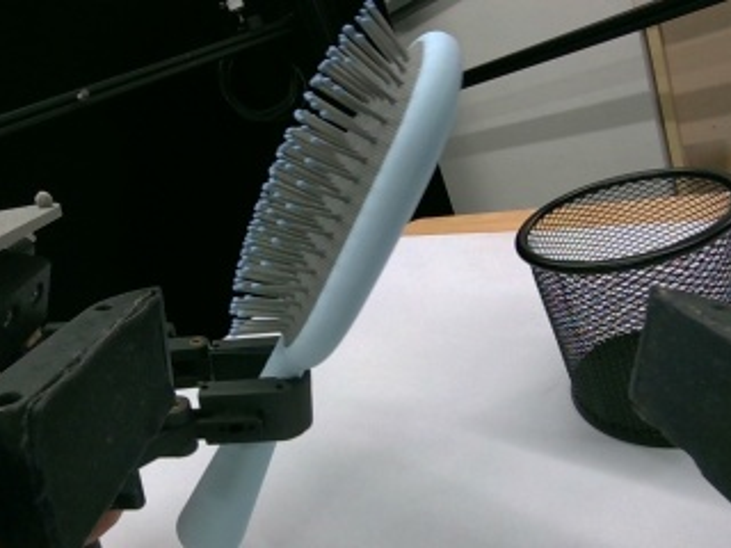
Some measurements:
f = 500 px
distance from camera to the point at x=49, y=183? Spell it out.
One hundred fifteen centimetres

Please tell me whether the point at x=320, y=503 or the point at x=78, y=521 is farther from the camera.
The point at x=320, y=503

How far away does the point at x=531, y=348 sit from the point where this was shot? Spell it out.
Thirty-two centimetres

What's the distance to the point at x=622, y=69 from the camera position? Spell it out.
One hundred twenty-six centimetres

